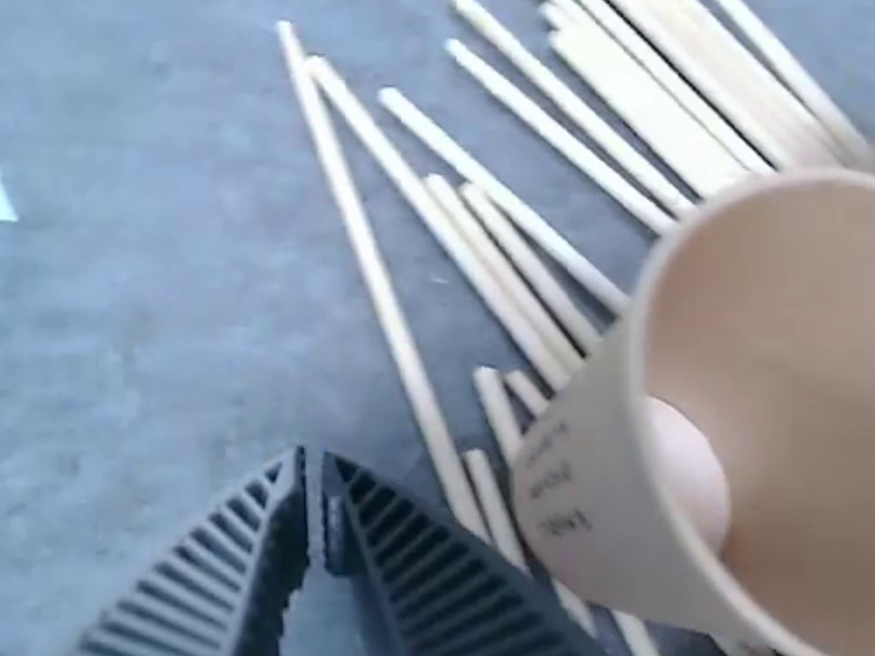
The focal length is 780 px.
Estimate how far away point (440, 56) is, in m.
0.237
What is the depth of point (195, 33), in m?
0.227
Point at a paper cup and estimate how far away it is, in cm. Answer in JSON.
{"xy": [776, 321], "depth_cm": 15.8}
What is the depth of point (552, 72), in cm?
24.1
